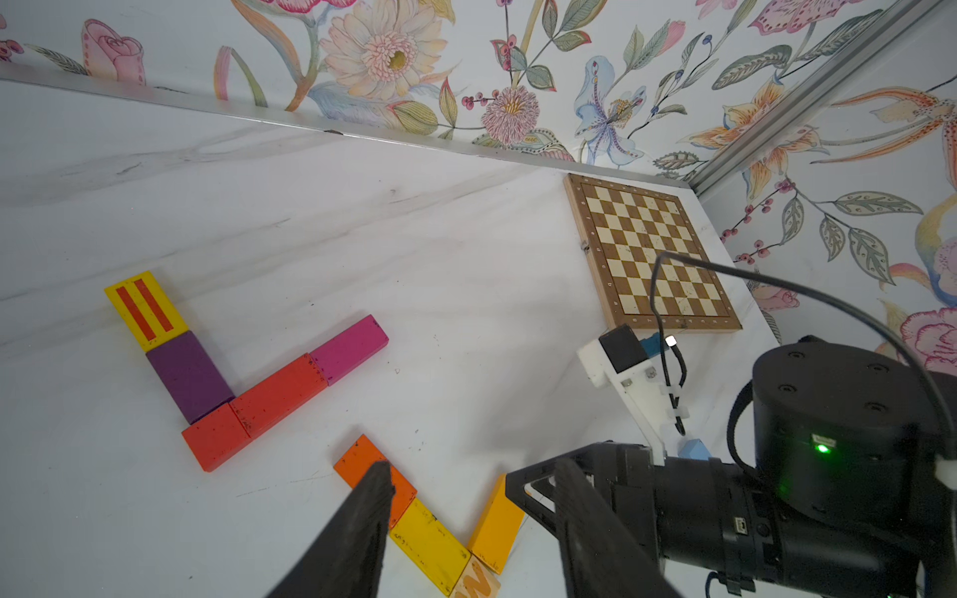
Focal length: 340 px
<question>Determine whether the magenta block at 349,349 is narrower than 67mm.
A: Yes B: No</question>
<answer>A</answer>
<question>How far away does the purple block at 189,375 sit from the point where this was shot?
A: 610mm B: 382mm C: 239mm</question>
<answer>C</answer>
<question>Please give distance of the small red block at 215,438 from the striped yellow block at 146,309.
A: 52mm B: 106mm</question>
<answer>B</answer>
